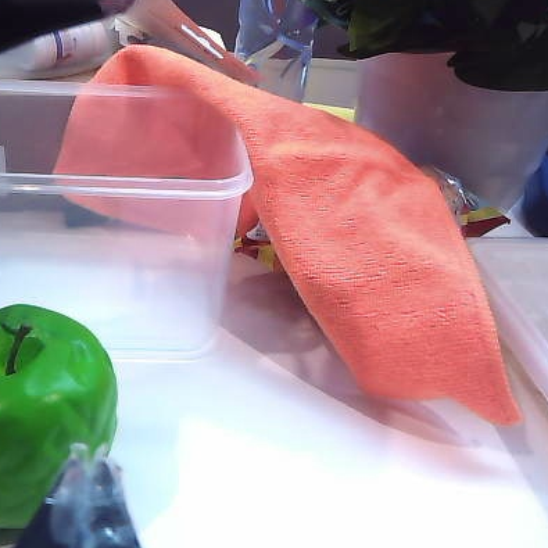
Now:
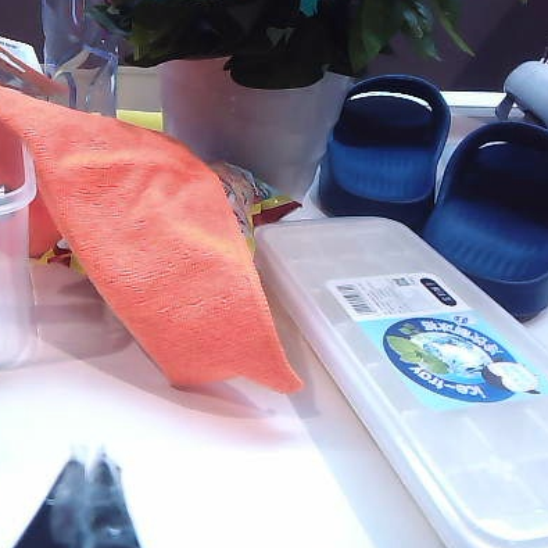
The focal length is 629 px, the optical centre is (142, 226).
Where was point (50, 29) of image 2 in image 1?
[246, 18]
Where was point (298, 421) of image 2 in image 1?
[509, 457]
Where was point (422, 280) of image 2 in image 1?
out of view
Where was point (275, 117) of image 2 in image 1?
[494, 121]
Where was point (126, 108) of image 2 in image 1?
[314, 102]
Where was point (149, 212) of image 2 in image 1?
[359, 211]
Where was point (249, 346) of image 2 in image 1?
[466, 368]
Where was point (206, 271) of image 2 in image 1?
[422, 281]
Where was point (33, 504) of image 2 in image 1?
[225, 493]
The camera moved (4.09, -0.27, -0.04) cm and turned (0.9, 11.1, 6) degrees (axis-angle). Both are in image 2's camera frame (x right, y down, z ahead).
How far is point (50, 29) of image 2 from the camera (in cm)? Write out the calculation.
Match in image 1: (246, 18)
Lens distortion: small
Corrected for the turn = (246, 18) rotated by (-0.9, -11.1, -6) degrees = (102, 28)
Shift in x = 102 - 50 = 52 px
Pixels from centre = 102 - 142 = -40 px
Depth = (focal length * move right - pixels from centre * move ahead) / shift = (629 * 4.09 - (-40) * (-0.04)) / 52 = (2572.61 - 1.6) / 52 = 2571.01 / 52 = 49.4 cm
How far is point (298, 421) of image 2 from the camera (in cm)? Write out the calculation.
Match in image 1: (509, 457)
Lens distortion: small
Corrected for the turn = (509, 457) rotated by (-0.9, -11.1, -6) degrees = (382, 417)
Shift in x = 382 - 298 = 84 px
Pixels from centre = 382 - 142 = 240 px
Depth = (focal length * move right - pixels from centre * move ahead) / shift = (629 * 4.09 - 240 * (-0.04)) / 84 = (2572.61 - (-9.6)) / 84 = 2582.21 / 84 = 30.7 cm
